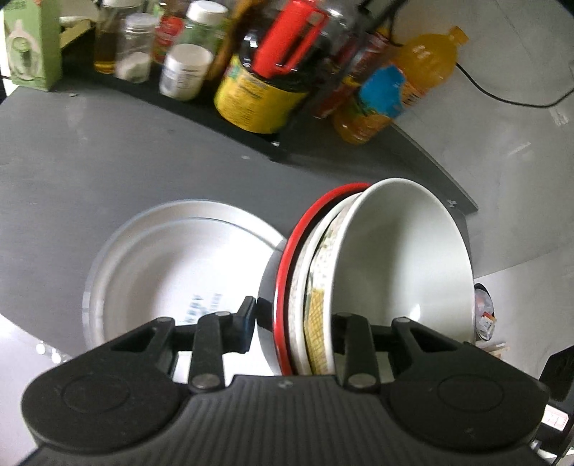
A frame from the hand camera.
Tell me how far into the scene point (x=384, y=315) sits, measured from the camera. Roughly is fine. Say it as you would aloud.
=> Two hundred nine millimetres
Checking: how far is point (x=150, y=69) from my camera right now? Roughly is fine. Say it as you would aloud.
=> Two hundred seventy-two millimetres
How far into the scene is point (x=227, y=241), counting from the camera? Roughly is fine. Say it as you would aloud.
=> Two hundred fifty-eight millimetres
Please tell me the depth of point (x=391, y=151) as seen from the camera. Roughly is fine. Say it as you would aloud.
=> Five hundred seventeen millimetres
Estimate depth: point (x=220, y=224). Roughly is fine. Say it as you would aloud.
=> Two hundred fifty-three millimetres
